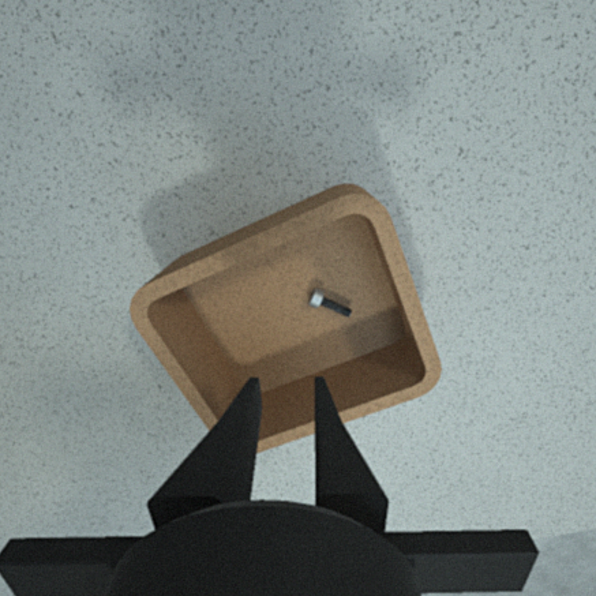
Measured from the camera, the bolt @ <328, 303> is 216 mm away.
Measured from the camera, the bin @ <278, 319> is 229 mm away.
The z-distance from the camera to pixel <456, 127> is 190 mm.
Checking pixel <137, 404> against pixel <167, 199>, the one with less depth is pixel <167, 199>.
